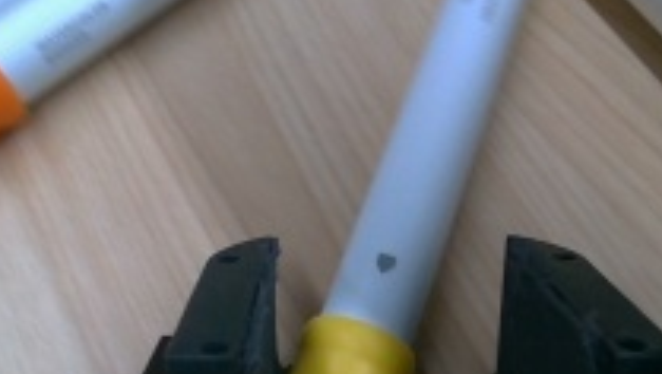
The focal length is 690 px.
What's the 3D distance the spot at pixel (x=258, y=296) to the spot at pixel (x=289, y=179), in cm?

4.8 centimetres

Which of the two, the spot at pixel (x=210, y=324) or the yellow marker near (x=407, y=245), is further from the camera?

the yellow marker near (x=407, y=245)

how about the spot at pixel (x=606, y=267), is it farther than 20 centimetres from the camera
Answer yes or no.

no

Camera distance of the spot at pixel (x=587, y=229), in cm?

12.1 centimetres

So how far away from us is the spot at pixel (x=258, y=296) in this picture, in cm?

7.9 centimetres

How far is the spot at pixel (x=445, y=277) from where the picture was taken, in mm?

116 millimetres

